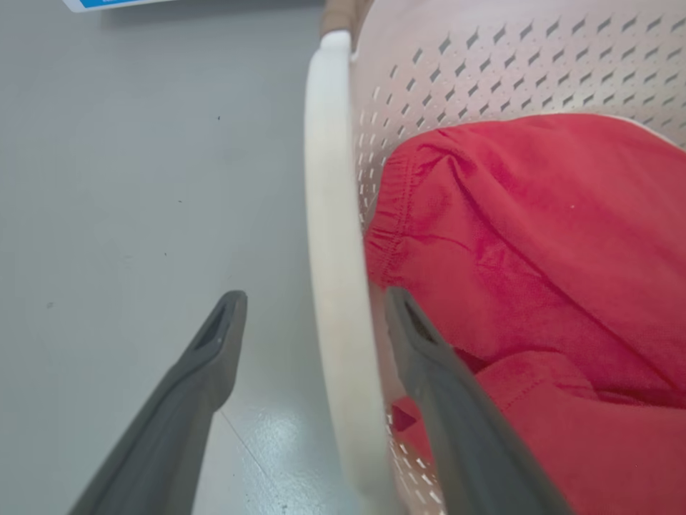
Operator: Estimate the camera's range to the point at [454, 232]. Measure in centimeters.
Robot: Its depth is about 18.3 centimeters.
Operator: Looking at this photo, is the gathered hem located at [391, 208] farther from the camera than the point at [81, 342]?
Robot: nope
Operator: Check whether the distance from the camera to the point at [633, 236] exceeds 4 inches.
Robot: yep
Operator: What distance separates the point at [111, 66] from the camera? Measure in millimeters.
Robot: Its depth is about 282 millimeters.
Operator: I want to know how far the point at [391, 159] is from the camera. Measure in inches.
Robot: Estimated at 7.9 inches.
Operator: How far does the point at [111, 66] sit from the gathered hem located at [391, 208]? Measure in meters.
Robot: 0.271 meters
